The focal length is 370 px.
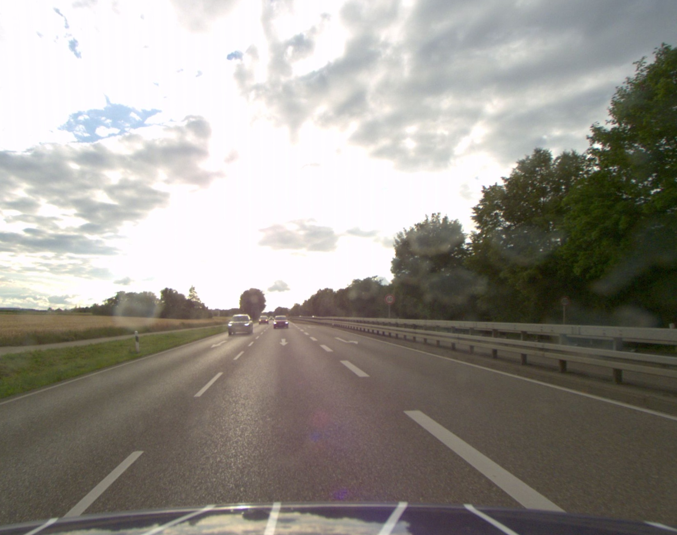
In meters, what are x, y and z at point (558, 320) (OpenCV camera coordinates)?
(14.56, 3.89, 28.05)

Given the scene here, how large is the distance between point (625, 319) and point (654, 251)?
5.85 meters

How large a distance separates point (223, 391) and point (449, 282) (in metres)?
36.9

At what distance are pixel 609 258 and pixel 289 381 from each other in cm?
1837

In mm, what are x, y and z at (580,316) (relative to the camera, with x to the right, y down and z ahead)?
(14408, 3234, 25379)

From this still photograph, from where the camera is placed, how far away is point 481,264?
31.9 meters

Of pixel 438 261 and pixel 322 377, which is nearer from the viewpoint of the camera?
pixel 322 377

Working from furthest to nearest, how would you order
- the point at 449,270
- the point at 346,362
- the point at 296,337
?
the point at 449,270
the point at 296,337
the point at 346,362

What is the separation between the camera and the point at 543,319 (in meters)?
28.7

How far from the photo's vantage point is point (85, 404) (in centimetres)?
637

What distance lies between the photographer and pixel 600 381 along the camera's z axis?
29.1 feet

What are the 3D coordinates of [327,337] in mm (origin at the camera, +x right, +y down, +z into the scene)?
(-897, 4676, 24410)

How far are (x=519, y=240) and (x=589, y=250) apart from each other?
7821 mm

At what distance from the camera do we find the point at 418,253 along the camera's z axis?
4534 cm

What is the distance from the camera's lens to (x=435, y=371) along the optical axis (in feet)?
34.1

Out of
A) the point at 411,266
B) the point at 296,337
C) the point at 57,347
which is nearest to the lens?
the point at 57,347

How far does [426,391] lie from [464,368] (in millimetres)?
3567

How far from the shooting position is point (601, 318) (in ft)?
79.1

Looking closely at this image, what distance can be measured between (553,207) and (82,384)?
87.6 feet

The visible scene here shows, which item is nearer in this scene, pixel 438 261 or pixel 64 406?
pixel 64 406

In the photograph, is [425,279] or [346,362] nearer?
[346,362]

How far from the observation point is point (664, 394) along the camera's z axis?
24.9 feet

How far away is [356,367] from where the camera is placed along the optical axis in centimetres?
1129
